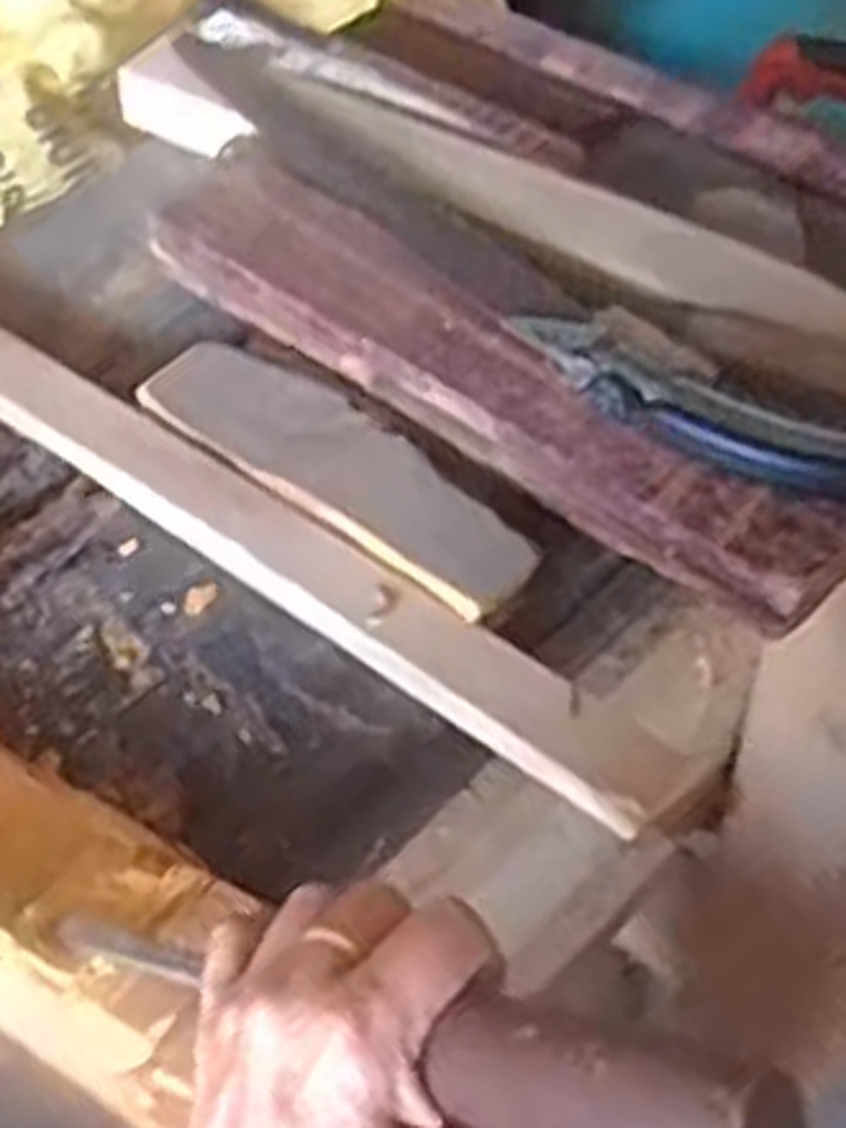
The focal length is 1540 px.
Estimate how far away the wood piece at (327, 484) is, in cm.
67.0
